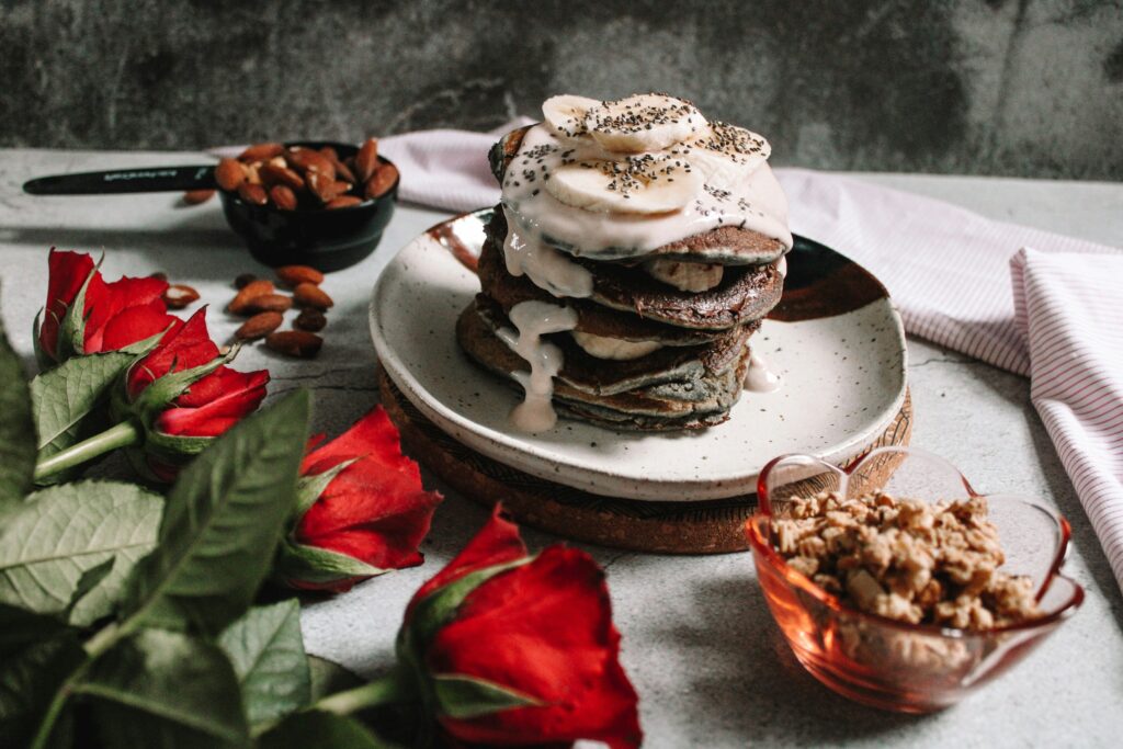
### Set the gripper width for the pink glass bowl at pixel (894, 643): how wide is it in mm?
111 mm

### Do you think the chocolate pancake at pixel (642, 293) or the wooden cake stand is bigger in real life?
The wooden cake stand

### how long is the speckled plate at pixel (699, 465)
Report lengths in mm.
229 mm

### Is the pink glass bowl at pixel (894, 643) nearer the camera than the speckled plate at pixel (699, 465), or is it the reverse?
The pink glass bowl

